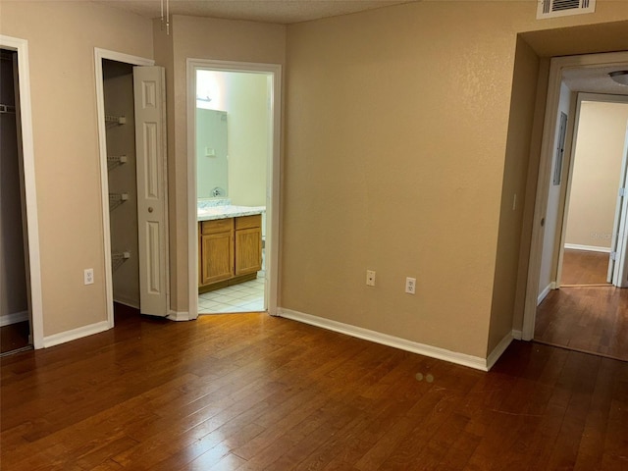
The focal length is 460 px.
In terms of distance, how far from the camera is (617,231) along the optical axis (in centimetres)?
532

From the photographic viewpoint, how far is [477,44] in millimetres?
2896

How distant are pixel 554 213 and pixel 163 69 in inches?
152

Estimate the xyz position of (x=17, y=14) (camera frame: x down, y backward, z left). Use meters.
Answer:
(-1.39, -2.89, 1.86)

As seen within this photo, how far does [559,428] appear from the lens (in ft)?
8.04

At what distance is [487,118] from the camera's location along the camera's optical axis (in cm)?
291

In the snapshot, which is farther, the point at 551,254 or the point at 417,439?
the point at 551,254

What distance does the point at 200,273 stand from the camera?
14.9 feet

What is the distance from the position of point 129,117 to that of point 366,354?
275 centimetres

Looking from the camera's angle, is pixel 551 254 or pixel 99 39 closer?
pixel 99 39

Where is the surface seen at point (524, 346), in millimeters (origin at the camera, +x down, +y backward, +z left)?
(853, -3529, -1613)

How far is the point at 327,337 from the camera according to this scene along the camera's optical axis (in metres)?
3.63

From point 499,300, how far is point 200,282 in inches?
109

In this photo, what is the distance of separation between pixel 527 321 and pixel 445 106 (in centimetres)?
184

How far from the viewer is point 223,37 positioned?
3.59 metres

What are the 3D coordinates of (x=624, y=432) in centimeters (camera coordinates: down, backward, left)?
(103, -242, -163)

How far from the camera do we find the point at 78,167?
11.0 feet

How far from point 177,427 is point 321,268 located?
70.2 inches

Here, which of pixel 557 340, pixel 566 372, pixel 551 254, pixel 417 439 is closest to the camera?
pixel 417 439

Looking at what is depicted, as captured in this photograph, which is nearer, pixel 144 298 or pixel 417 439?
pixel 417 439

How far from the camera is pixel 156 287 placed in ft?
12.8

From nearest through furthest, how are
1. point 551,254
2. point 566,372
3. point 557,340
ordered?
point 566,372, point 557,340, point 551,254

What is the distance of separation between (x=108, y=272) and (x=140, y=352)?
0.76 meters
